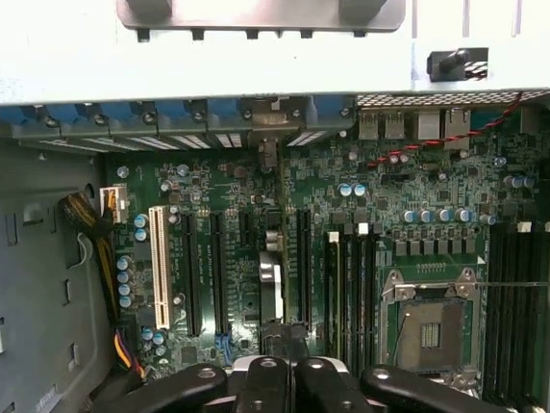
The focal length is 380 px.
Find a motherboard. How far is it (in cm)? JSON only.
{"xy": [404, 278], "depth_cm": 28.1}
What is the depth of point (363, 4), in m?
0.258
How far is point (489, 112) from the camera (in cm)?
25.4
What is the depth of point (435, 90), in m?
0.120
